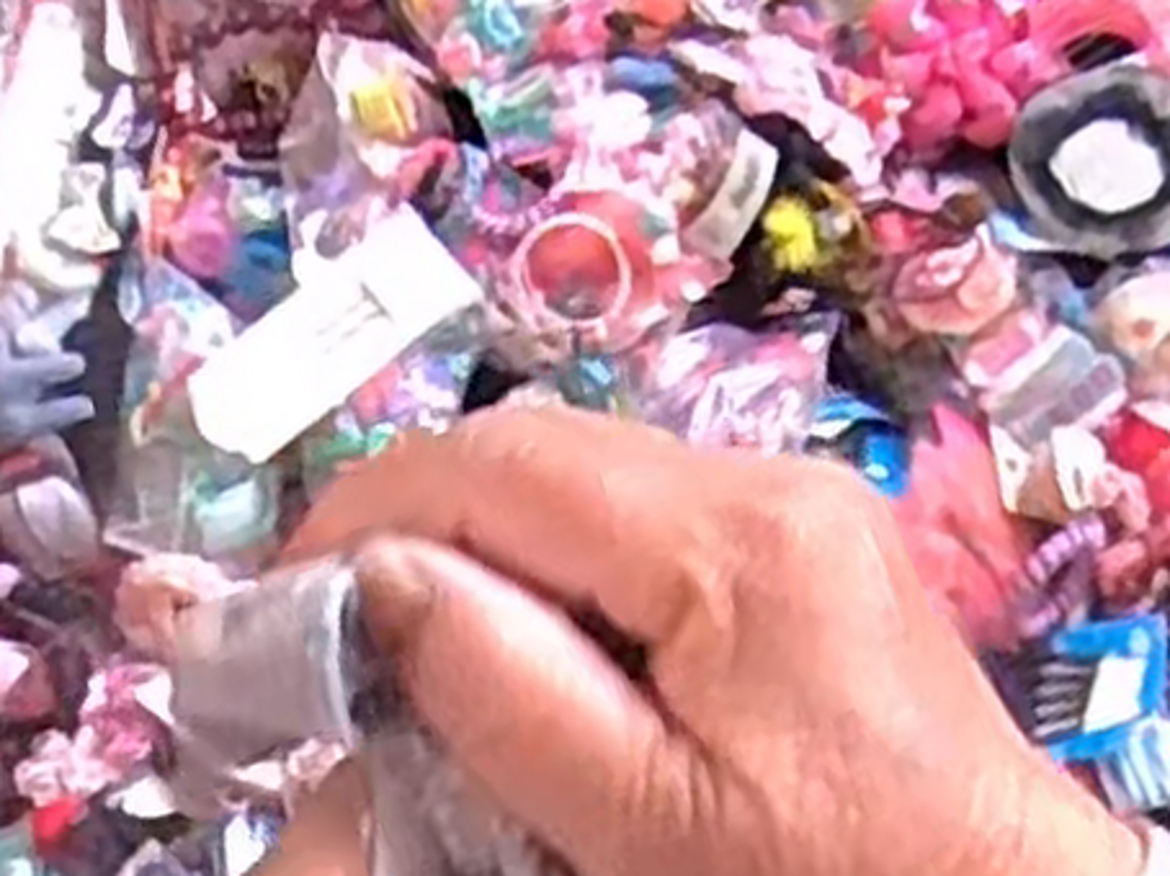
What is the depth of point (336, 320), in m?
0.847
